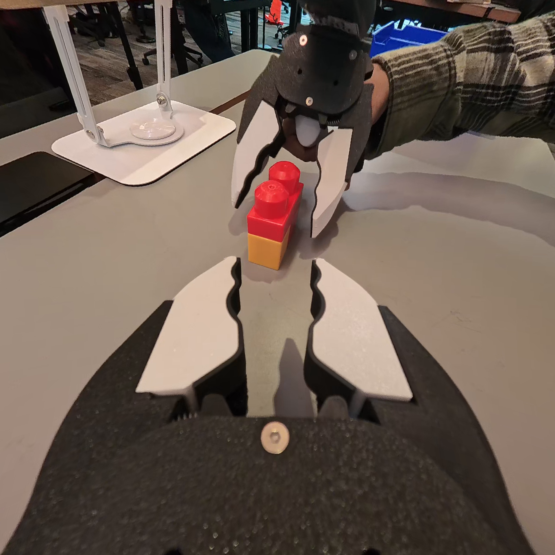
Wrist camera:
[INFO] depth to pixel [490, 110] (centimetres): 23.5
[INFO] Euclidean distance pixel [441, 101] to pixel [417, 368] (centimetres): 28.1
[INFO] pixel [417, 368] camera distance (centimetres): 6.9
